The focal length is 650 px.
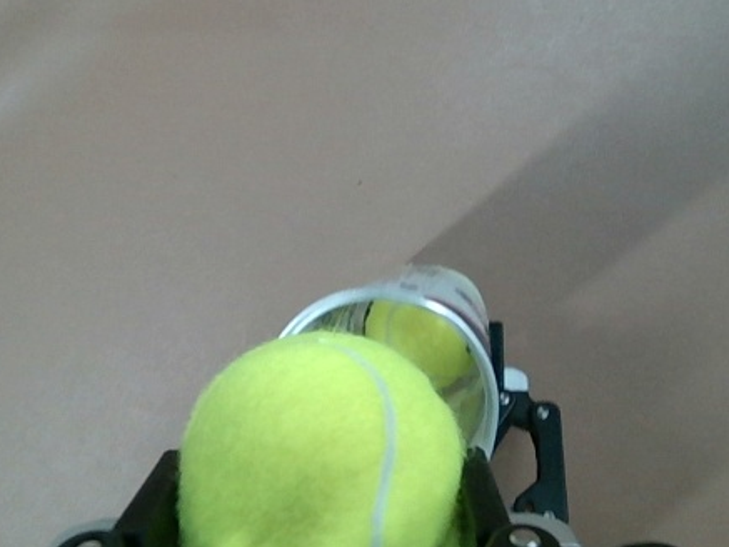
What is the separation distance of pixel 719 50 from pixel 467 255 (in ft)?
0.632

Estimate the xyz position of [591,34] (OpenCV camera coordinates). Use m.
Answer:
(0.137, -0.145, 0.382)

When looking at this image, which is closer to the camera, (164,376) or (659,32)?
(659,32)

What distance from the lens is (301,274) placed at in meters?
0.417

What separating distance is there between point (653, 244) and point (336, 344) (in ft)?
1.008

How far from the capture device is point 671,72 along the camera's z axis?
379mm

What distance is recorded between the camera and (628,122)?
384mm

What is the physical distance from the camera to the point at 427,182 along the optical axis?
40.2cm

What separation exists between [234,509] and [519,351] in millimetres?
305

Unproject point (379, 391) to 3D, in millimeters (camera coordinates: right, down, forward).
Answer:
(3, 24, 135)

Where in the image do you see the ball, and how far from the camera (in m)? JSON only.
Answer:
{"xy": [324, 481], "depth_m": 0.125}

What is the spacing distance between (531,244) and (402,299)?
23.1cm

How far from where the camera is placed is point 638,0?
1.235 ft

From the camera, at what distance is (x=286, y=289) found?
419mm

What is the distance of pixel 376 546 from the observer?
0.406ft

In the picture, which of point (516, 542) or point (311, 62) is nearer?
point (516, 542)

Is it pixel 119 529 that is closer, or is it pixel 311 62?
pixel 119 529

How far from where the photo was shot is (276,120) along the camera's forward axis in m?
0.409
